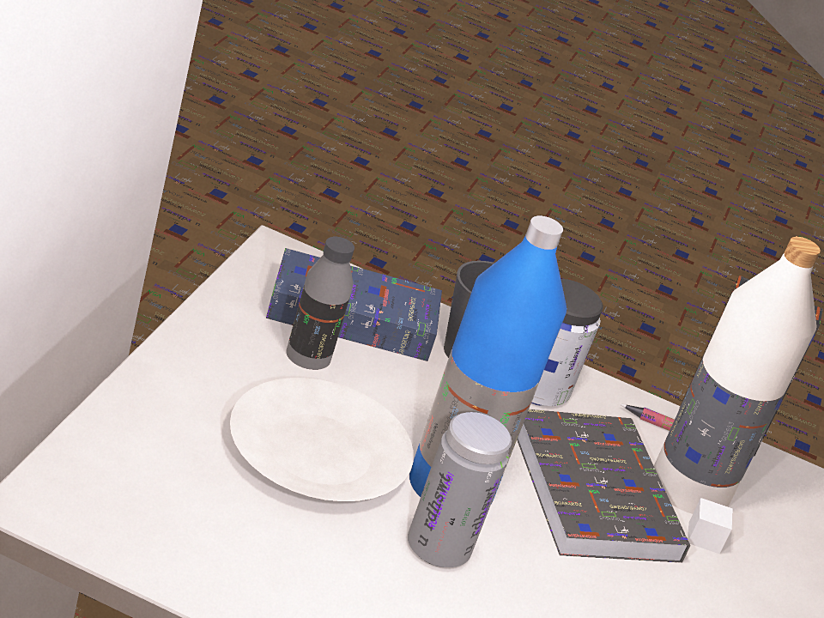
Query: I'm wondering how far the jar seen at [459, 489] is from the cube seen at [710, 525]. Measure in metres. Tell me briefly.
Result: Approximately 0.31 meters.
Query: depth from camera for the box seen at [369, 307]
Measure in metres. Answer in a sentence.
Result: I'd estimate 1.75 meters.
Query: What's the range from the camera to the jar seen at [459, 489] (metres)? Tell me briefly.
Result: Maybe 1.44 meters.
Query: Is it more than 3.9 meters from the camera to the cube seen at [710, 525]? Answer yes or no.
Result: no
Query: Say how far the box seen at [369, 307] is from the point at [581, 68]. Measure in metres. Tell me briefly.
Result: Roughly 3.34 meters in a straight line.
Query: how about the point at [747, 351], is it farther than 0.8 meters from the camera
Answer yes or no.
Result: yes
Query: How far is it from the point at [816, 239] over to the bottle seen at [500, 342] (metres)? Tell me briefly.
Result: 3.14 meters
